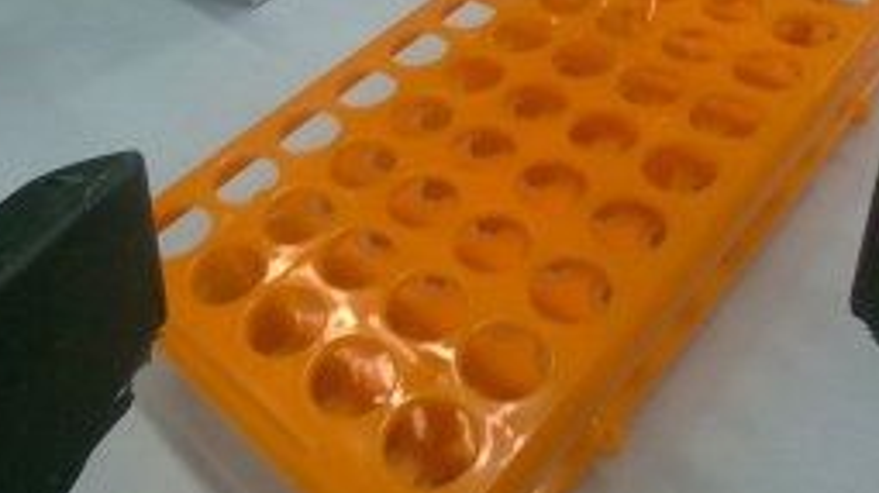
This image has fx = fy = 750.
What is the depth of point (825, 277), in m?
0.21
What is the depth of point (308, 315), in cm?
17.0
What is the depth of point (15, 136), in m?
0.31
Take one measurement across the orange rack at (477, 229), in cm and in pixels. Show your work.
Physical span ~ 12.5 cm
Edges: (401, 21), (708, 309)
Span in the image = sqrt((708 - 401)**2 + (309 - 21)**2) = 421 px
